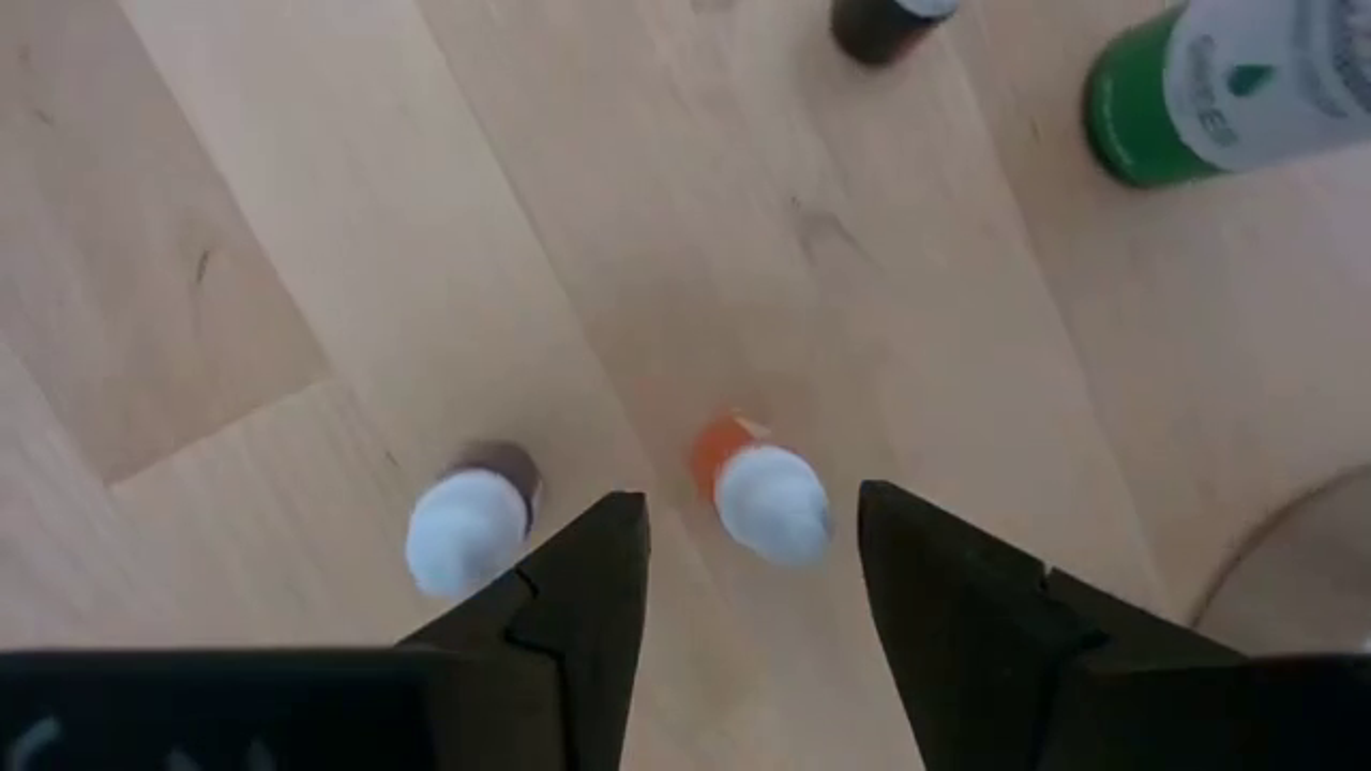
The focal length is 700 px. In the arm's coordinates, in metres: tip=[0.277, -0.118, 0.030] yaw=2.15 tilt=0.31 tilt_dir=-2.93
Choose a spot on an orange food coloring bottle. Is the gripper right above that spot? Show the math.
Orange food coloring bottle: at (755, 491)
Where the gripper would land: (758, 508)
Gap right in the picture ~ -0.001 m
Gap up in the picture ~ 0.003 m
Picture right, in the arm's axes = (cos(yaw), sin(yaw)) = (cos(2.15), sin(2.15)) = (-0.547, 0.837)
Picture up, in the arm's axes = (-sin(yaw), cos(yaw)) = (-0.837, -0.547)
Move = gap right * picture right + gap up * picture up = -0.001 * (-0.547, 0.837) + 0.003 * (-0.837, -0.547) = (-0.002, -0.002) m
New position = tip + move = (0.277, -0.118) + (-0.002, -0.002) = (0.275, -0.120) m
Length of the move = sqrt((-0.002)**2 + (-0.002)**2) = 0.003 m
Lined up (within 0.02 m)? 0.003 < 0.02, so yes
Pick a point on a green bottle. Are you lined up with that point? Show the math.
Green bottle: at (1211, 86)
Where the gripper would land: (758, 508)
Gap right in the picture ~ 0.079 m
Gap up in the picture ~ 0.070 m
Picture right, in the arm's axes = (cos(yaw), sin(yaw)) = (cos(2.15), sin(2.15)) = (-0.547, 0.837)
Picture up, in the arm's axes = (-sin(yaw), cos(yaw)) = (-0.837, -0.547)
Move = gap right * picture right + gap up * picture up = 0.079 * (-0.547, 0.837) + 0.070 * (-0.837, -0.547) = (-0.102, 0.028) m
New position = tip + move = (0.277, -0.118) + (-0.102, 0.028) = (0.175, -0.090) m
Length of the move = sqrt((-0.102)**2 + 0.028**2) = 0.106 m
Lined up (within 0.02 m)? 0.106 >= 0.02, so no
